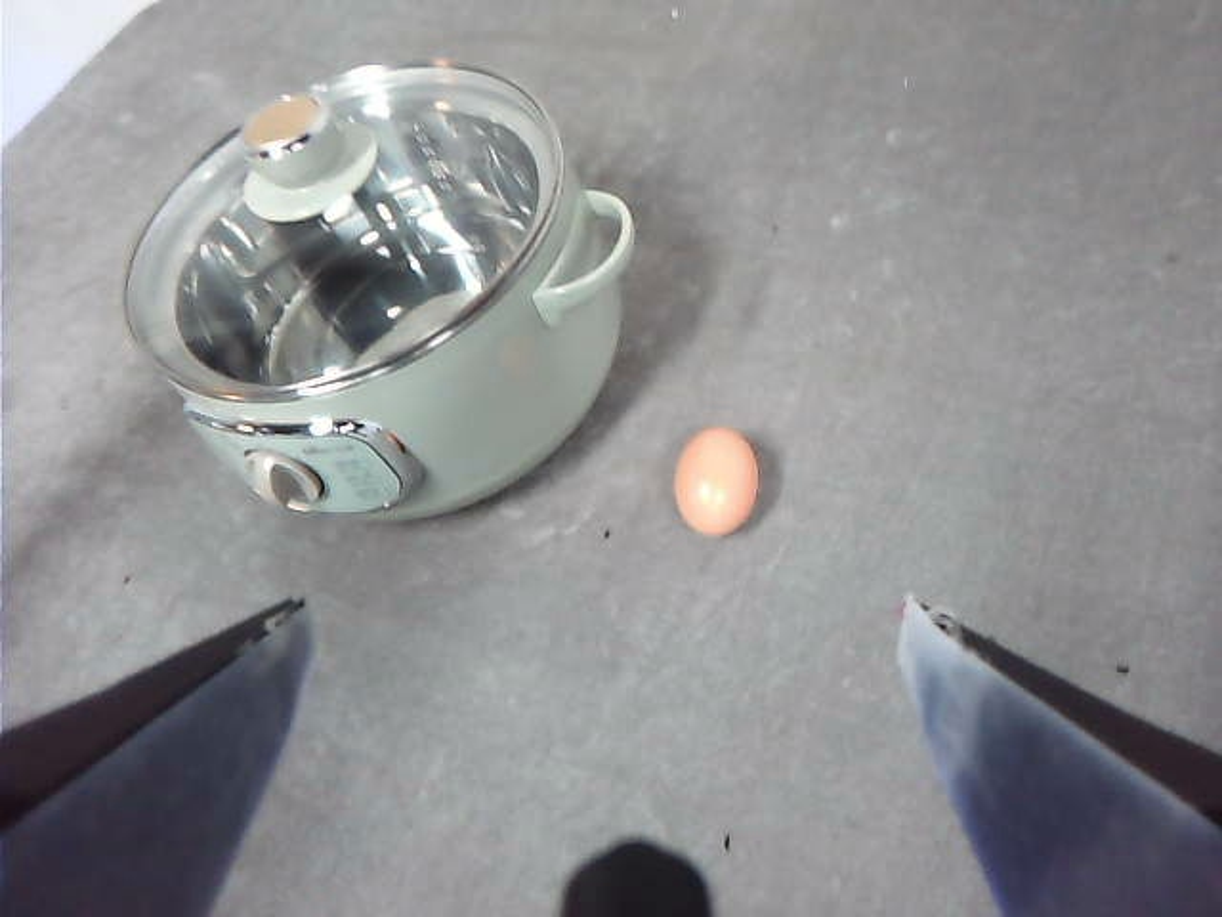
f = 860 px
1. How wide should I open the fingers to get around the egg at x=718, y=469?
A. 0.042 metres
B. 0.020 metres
A.
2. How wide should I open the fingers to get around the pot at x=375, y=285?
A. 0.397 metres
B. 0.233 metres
B.
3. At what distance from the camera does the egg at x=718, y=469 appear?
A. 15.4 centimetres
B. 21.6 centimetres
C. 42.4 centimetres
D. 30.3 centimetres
C.
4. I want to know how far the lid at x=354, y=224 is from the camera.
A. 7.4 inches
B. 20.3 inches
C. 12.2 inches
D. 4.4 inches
B.
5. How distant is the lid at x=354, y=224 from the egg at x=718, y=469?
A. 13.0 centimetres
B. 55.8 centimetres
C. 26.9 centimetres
C.
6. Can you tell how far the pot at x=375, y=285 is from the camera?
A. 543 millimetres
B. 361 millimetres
A.
